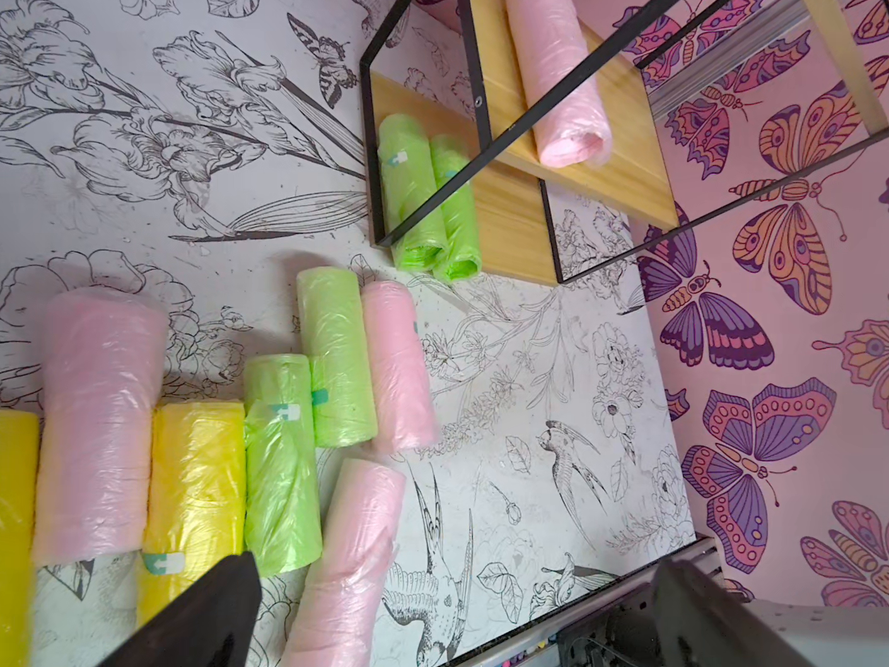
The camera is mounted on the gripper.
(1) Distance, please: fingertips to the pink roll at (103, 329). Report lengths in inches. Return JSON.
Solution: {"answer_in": 10.0}
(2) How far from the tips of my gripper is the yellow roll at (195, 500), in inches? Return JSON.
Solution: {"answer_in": 8.6}
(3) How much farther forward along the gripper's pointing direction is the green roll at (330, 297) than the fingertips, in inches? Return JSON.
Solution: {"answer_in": 10.0}
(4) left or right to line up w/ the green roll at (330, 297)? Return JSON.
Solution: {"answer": "left"}
